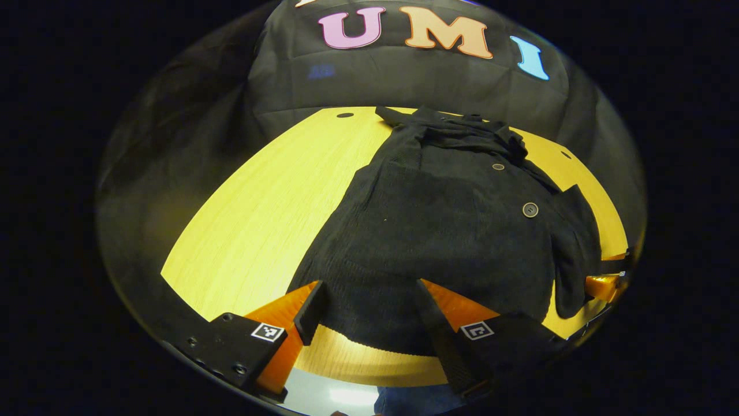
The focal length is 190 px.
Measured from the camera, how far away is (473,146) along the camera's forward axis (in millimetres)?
251

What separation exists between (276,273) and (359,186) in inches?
5.32

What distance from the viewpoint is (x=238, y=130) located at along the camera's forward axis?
57.3 cm

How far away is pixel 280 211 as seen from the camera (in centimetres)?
19.8

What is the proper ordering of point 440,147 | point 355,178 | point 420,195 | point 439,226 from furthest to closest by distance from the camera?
point 440,147 > point 355,178 > point 420,195 > point 439,226

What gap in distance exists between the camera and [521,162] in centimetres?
21.9

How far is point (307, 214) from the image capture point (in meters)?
0.193

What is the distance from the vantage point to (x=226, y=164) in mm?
542

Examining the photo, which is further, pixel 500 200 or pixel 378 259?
pixel 500 200

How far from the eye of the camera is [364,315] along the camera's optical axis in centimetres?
11.2

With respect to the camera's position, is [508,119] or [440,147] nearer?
[440,147]

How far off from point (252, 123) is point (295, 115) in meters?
0.230

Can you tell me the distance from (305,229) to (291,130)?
14.75 inches

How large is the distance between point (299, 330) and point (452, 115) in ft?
1.840

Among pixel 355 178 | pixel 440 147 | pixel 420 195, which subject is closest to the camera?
pixel 420 195

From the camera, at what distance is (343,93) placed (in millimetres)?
597

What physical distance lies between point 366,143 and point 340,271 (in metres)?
0.260

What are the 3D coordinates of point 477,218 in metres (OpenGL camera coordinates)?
(0.106, -0.009, -0.158)

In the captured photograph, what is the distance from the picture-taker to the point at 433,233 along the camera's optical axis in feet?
0.508

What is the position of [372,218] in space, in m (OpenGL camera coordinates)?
(0.003, -0.009, -0.172)

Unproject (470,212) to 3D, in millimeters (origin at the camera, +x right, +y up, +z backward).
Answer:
(101, -3, -165)

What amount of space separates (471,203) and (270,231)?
0.218 metres

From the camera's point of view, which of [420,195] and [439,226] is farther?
[420,195]
